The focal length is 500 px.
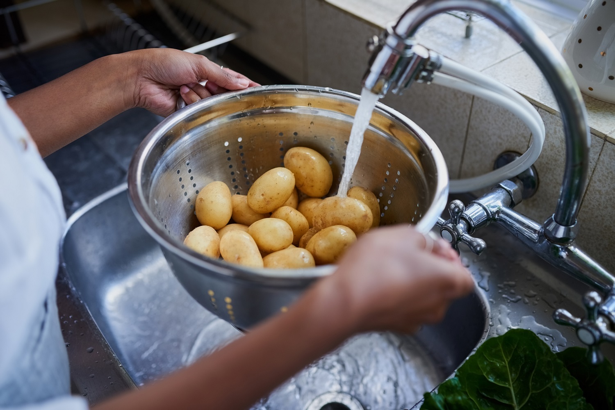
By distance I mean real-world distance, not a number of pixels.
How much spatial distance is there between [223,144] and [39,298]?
38 cm

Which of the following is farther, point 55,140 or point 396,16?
point 396,16

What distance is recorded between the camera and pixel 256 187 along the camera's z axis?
0.71 m

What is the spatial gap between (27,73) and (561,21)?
1331mm

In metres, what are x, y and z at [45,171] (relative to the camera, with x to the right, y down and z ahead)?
(-0.23, -0.03, 0.45)

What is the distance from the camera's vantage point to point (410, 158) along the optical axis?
2.08 feet

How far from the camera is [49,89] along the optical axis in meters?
0.75

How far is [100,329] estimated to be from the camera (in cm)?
88

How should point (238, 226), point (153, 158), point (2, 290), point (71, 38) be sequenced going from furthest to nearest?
point (71, 38) > point (238, 226) > point (153, 158) > point (2, 290)

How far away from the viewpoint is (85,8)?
5.97 feet

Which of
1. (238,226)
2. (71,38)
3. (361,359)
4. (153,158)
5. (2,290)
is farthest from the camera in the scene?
(71,38)

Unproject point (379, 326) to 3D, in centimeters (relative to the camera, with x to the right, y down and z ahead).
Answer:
(6, 10, 41)

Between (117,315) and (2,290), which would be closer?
(2,290)

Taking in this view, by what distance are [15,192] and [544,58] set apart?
0.47 metres

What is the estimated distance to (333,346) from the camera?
0.39 m

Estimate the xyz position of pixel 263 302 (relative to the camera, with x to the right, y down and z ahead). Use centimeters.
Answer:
(-4, 10, 49)

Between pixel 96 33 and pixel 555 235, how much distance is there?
1449 millimetres

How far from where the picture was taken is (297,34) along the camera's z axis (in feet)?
3.96

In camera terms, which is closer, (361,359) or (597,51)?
(597,51)

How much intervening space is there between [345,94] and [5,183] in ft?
1.41

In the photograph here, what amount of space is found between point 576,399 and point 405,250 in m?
0.39

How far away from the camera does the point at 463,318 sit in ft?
2.76

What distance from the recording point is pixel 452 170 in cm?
100
